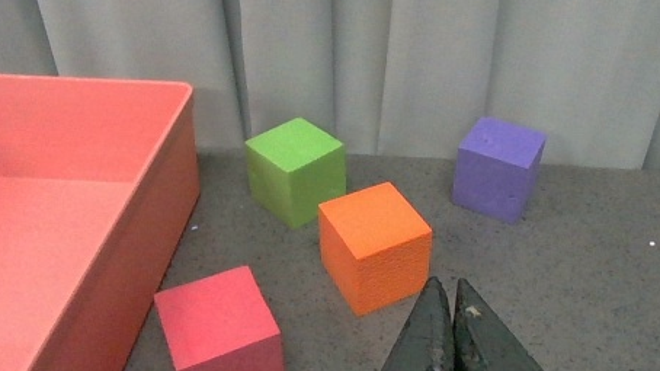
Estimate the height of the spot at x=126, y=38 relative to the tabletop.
110 mm
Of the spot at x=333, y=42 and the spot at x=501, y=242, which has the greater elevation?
the spot at x=333, y=42
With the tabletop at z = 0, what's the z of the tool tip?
247 mm
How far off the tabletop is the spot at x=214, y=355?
61 mm
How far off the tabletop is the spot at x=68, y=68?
76 mm
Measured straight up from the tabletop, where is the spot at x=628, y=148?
27 mm
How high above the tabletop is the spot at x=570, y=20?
151 mm
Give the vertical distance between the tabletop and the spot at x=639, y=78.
103 mm
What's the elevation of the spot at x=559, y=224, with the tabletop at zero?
0 mm
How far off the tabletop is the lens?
322 mm
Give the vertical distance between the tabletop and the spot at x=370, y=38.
119 mm
